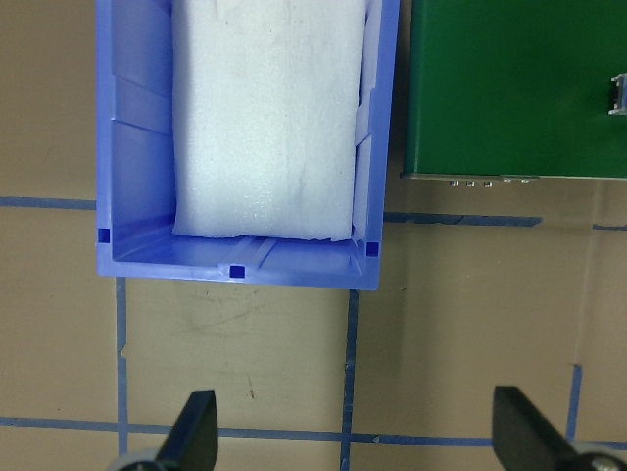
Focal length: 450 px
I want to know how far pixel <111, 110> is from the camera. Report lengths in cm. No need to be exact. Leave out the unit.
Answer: 31
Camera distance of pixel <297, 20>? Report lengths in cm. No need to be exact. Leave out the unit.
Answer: 40
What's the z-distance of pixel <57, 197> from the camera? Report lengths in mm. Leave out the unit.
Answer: 457
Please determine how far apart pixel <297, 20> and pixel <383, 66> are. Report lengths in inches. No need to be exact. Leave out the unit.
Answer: 5
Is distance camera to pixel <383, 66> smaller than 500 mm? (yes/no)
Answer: yes
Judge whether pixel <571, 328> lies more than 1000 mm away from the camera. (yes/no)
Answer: no
